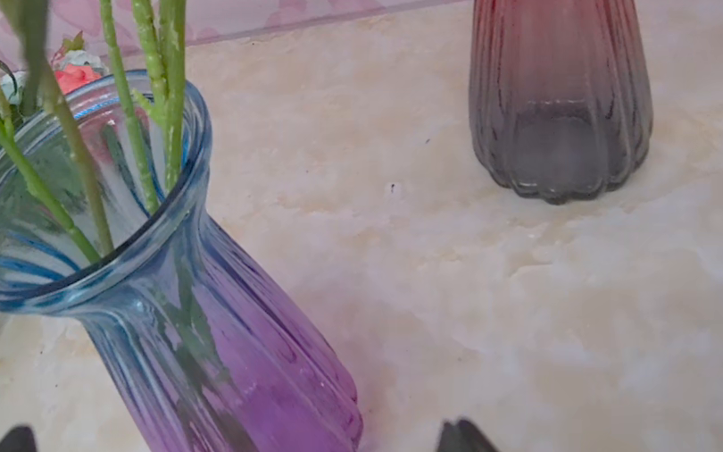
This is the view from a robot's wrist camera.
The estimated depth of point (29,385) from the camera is 16.6 inches.
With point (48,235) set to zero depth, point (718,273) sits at 5.9 inches.
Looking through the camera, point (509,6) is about 13.2 inches away.
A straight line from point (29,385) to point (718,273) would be 17.2 inches long.
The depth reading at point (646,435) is 13.1 inches.
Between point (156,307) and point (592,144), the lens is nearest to point (156,307).
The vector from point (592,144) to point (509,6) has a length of 3.7 inches.
